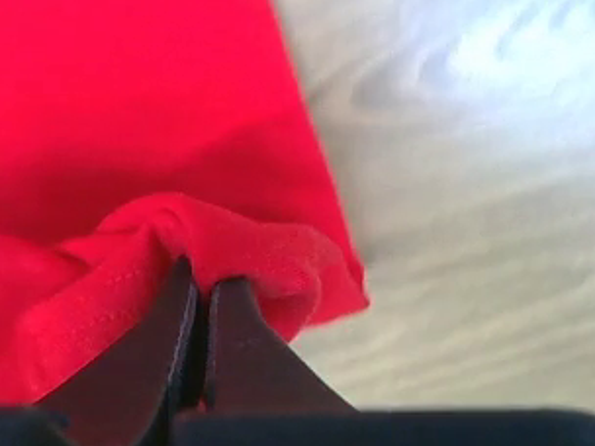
Find the distance between pixel (498,128) and the camera. A rough figure will do.
222 mm
Distance from camera: which is greater, pixel (498,112) or pixel (167,362)?
Pixel (498,112)
Which is at less depth: pixel (282,2) or pixel (231,341)?
Pixel (231,341)
At what distance from the camera does pixel (40,30) appear? A rough figure will do.
203 mm
what's the real distance pixel (498,128) to pixel (167,362)
A rough figure will do.
153 mm
